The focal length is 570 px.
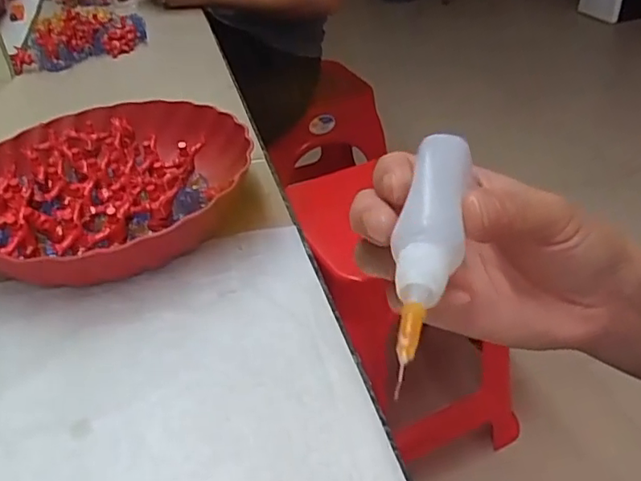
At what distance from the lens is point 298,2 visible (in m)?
1.015

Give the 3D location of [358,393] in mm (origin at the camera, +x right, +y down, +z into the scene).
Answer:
(21, 85, 322)

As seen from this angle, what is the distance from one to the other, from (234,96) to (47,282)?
13.65 inches

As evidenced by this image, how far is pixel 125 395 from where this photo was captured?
0.332m

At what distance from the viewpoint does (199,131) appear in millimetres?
530

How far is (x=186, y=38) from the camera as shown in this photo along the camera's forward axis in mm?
863

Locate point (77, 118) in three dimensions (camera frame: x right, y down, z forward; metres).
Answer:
(-0.226, -0.113, 0.520)

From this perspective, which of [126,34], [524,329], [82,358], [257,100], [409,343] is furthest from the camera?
[257,100]

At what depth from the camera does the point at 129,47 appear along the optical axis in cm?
83.0

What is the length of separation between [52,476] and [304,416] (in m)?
0.132

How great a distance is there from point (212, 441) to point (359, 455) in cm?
7.8

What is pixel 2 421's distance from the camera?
320mm

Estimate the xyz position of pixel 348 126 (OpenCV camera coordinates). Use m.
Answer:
(0.062, -0.252, 1.265)

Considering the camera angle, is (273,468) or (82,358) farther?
(82,358)

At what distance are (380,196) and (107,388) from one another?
0.727 feet

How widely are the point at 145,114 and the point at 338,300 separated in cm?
36.2

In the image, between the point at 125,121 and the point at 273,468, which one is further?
the point at 125,121

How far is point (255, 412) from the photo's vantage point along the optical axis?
0.317m

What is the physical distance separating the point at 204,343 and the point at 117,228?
0.107 meters

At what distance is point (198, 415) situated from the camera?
318mm

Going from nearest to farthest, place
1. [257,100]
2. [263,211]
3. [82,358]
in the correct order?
[82,358]
[263,211]
[257,100]

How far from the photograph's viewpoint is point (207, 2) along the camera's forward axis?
38.30 inches
